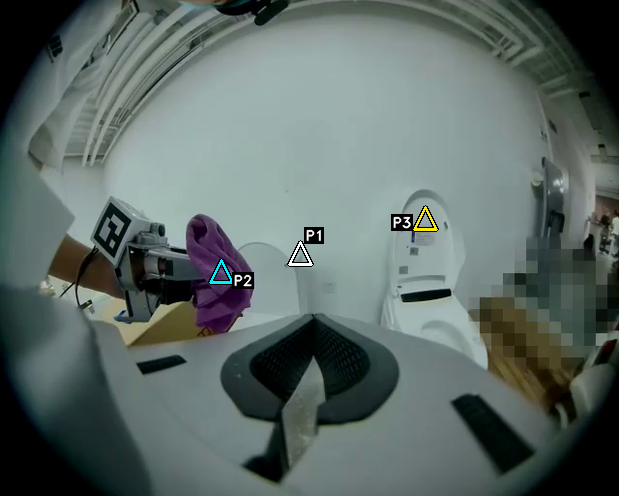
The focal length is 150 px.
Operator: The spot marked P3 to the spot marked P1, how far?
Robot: 67.7 cm
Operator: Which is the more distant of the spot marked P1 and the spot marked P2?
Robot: the spot marked P1
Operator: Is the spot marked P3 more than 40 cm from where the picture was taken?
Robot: yes
